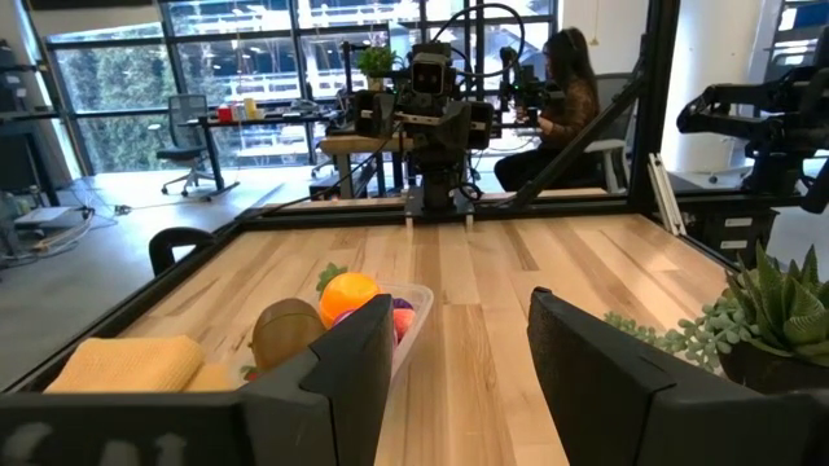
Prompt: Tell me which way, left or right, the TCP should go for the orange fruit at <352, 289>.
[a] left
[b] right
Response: [a]

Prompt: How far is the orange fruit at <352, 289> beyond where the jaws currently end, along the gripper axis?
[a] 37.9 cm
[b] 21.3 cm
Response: [b]

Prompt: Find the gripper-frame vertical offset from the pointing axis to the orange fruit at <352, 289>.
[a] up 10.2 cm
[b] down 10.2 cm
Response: [b]

